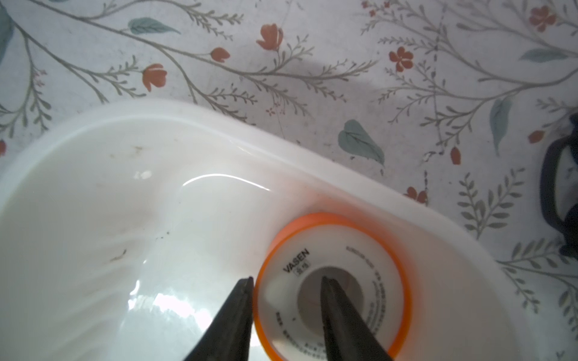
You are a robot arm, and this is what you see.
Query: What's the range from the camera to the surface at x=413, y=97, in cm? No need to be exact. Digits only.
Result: 12
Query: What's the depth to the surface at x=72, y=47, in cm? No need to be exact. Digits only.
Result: 12
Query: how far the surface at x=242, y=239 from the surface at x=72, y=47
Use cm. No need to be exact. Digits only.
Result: 15
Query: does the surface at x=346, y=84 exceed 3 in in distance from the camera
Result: Yes
